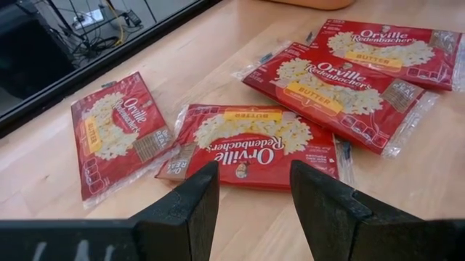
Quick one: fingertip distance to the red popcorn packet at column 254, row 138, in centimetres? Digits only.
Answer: 11.8
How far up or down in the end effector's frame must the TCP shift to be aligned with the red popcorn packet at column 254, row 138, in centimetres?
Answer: 2.7 down
